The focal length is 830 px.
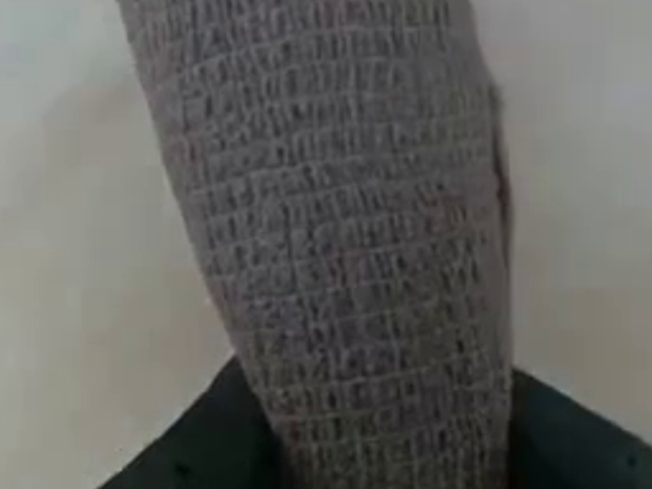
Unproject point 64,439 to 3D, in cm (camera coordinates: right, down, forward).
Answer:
(-4.0, 3.0, 12.6)

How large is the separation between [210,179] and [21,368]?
6.6 cm

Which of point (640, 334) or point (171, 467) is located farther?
point (640, 334)

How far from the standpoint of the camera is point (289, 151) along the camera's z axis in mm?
72

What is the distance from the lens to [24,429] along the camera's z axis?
126 millimetres

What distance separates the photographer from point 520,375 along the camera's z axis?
0.09 m

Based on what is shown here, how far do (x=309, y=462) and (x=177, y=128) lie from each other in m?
0.03

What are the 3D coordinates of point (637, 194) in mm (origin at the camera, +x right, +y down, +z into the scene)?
(44, -7, 119)

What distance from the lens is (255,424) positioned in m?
0.08

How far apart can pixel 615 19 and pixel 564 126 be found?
0.054 ft

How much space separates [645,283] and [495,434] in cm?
5.0

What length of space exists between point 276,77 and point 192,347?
0.06 m

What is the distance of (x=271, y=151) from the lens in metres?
0.07

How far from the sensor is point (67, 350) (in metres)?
0.12

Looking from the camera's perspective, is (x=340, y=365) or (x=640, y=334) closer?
(x=340, y=365)

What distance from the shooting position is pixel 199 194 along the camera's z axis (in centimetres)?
7.6

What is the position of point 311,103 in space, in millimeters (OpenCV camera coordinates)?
(-1, -12, 71)

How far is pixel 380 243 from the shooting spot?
73 millimetres

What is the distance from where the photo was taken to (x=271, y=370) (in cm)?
7.8

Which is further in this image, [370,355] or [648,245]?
[648,245]
